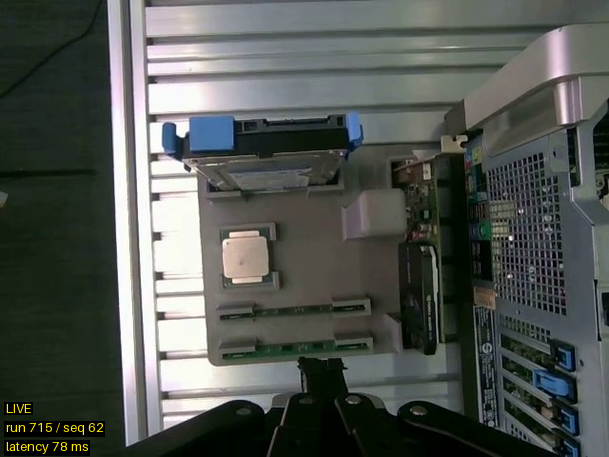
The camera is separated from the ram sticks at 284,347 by 362 millimeters.
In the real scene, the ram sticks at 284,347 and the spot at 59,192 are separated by 1185 millimeters, point to point.
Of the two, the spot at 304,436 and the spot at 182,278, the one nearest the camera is the spot at 304,436.
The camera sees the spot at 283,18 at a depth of 388 millimeters.
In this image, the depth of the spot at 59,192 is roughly 1218 millimeters.
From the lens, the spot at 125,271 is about 375 millimeters away.
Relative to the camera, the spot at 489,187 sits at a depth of 327 millimeters.
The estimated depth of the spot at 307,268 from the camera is 371 millimeters.
